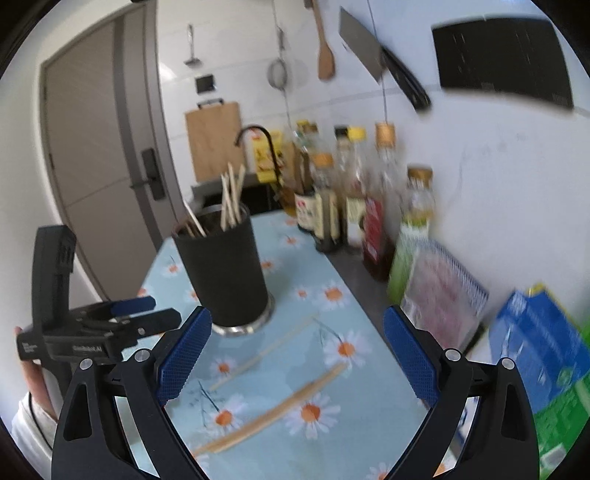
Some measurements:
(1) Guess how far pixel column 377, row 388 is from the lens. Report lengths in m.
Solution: 0.212
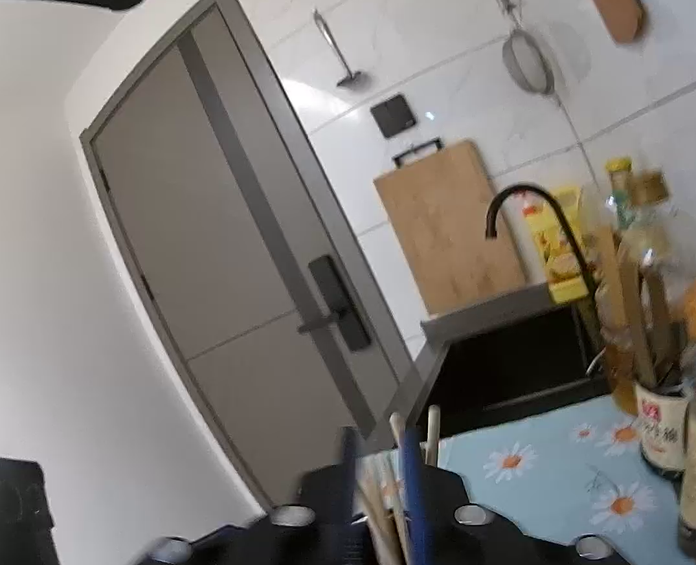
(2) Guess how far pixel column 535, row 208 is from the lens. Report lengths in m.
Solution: 0.784
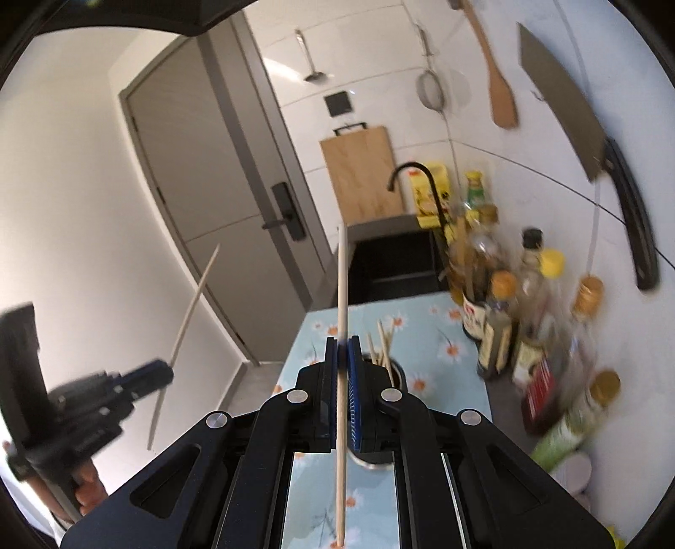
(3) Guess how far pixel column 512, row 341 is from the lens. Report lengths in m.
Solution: 0.323
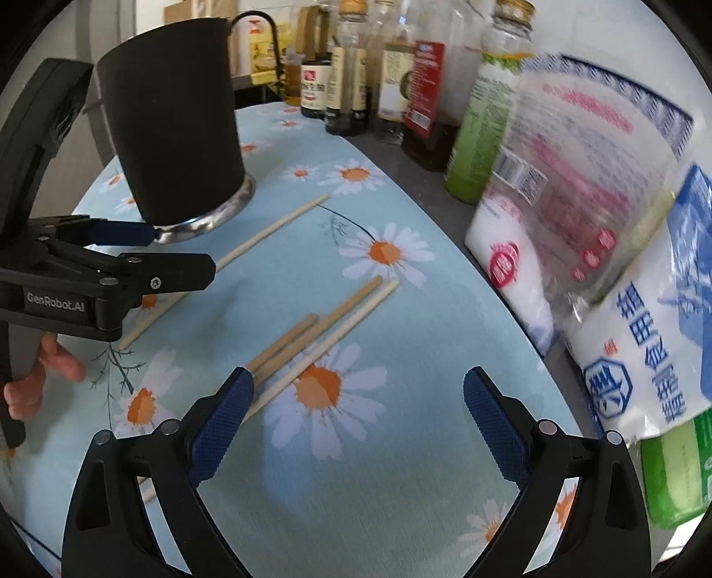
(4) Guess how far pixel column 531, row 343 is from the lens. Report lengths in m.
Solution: 0.141
